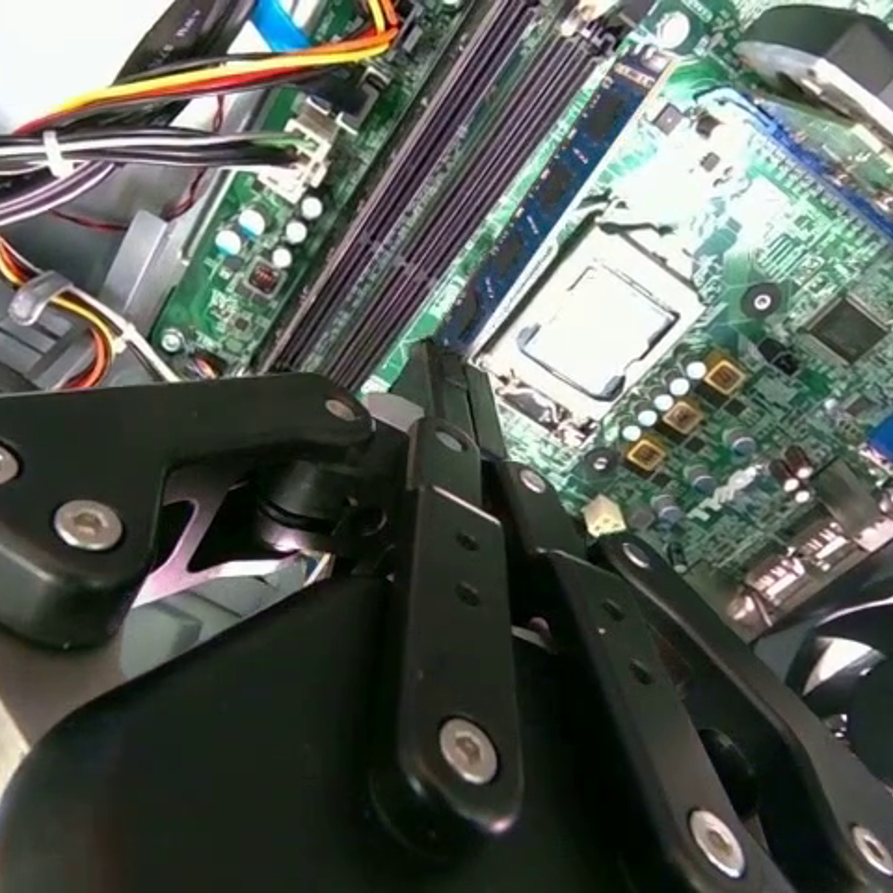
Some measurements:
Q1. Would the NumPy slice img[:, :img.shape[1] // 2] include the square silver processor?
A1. no

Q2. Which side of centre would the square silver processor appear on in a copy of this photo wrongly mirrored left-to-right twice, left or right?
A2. right

